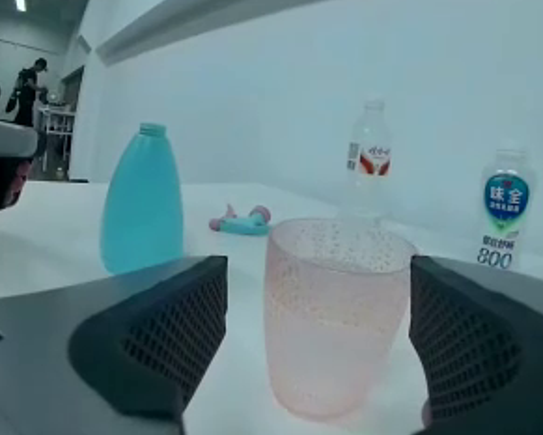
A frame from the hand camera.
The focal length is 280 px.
Input: Need depth of the point at [153, 0] from the camera. Use centimetres. Leave out the unit.
Output: 116.0
Input: between the point at [217, 79] and the point at [471, 135] which is further from camera
Output: point at [217, 79]
Input: What's the z-distance of the point at [476, 36] from the camera (centimetres)? Leave out the unit.
Output: 38.4
Input: How far does the point at [476, 36] sit from the point at [84, 112] (centimetres)? Leave out the unit.
Output: 321.9
